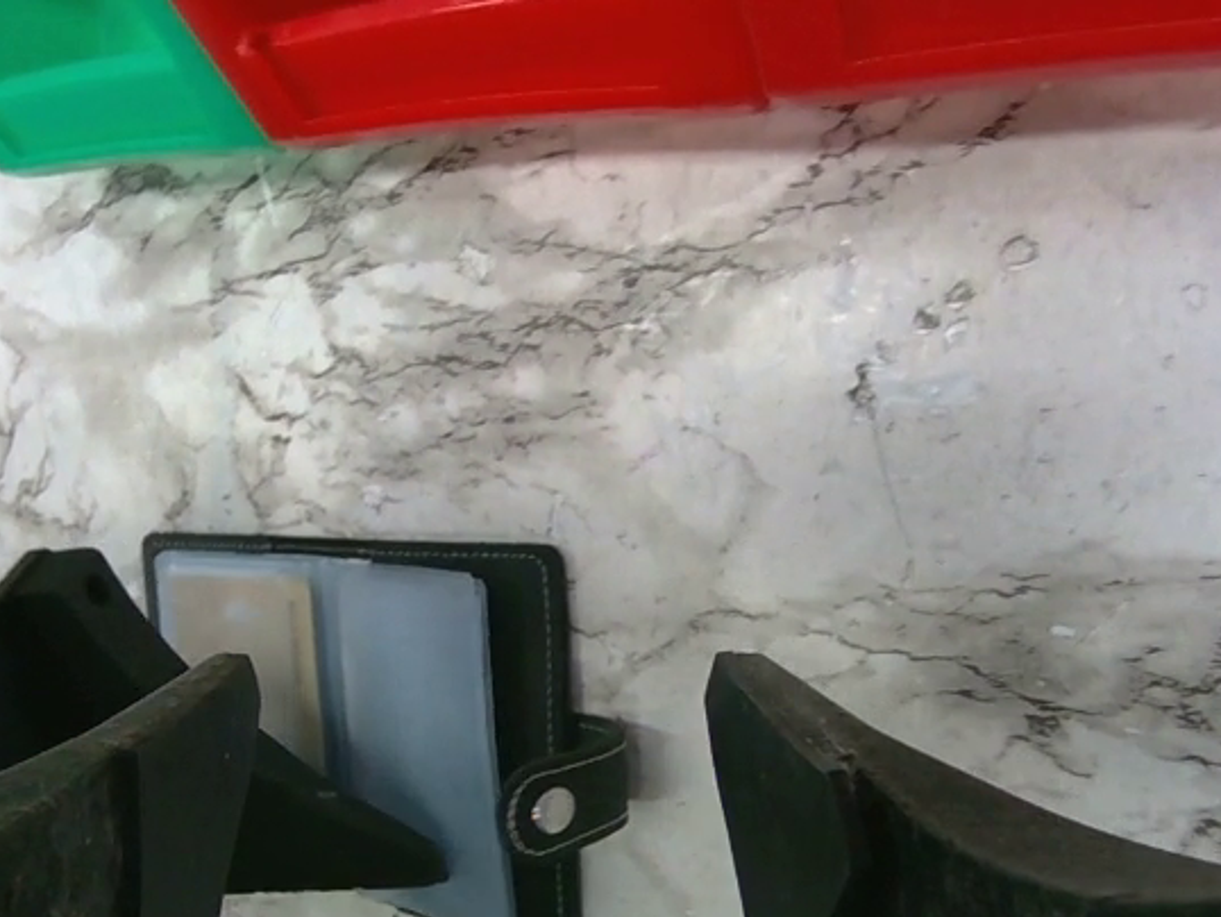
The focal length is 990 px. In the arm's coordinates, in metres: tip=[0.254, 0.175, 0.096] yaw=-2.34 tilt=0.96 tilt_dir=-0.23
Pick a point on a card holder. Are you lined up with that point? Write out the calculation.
Card holder: at (559, 806)
Spot straight below the gripper: (714, 603)
Error right in the image: about -0.026 m
Error up in the image: about -0.045 m
Image right, in the arm's axes = (cos(yaw), sin(yaw)) = (cos(-2.34), sin(-2.34)) = (-0.696, -0.718)
Image up, in the arm's axes = (-sin(yaw), cos(yaw)) = (0.718, -0.696)
Move = error right * image right + error up * image up = -0.026 * (-0.696, -0.718) + (-0.045) * (0.718, -0.696) = (-0.014, 0.050) m
New position = tip + move = (0.254, 0.175) + (-0.014, 0.050) = (0.240, 0.225) m
Distance to move = sqrt((-0.014)^2 + 0.050^2) = 0.052 m
Lined up (within 0.02 m)? 0.052 >= 0.02, so no
